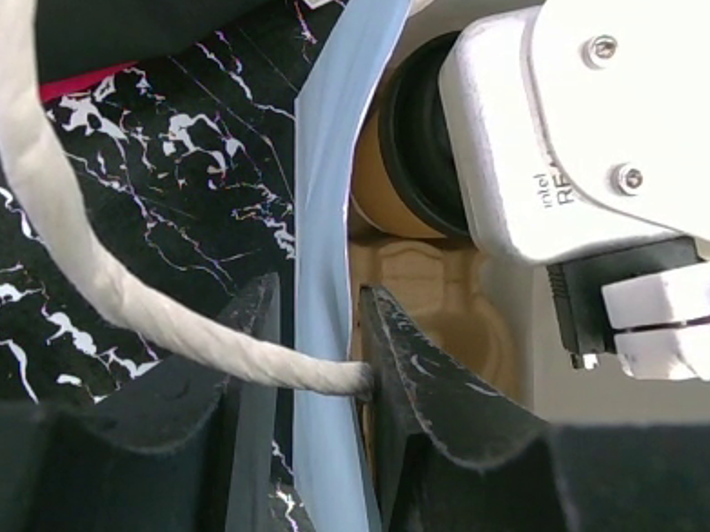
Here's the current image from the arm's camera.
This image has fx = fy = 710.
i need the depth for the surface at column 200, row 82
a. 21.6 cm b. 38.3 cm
b

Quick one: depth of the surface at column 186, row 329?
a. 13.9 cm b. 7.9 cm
b

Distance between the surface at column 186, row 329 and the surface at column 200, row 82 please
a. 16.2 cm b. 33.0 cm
b

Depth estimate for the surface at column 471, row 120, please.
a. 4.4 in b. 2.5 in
a

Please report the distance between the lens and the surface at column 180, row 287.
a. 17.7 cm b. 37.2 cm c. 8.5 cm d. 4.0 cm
b

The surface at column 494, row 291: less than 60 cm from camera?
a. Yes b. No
a

